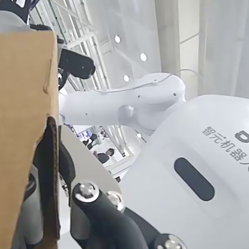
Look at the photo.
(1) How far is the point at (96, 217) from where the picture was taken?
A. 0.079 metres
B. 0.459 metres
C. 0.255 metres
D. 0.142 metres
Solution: A. 0.079 metres
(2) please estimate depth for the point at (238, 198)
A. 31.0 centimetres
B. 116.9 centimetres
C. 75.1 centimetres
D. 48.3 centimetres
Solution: A. 31.0 centimetres
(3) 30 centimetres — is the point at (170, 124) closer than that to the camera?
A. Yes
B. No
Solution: B. No
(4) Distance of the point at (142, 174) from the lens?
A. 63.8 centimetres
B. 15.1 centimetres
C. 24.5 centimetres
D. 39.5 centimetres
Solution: D. 39.5 centimetres
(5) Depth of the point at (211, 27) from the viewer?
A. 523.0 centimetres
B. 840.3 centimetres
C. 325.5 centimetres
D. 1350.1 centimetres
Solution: A. 523.0 centimetres
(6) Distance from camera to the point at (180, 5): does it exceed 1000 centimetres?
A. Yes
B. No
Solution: B. No
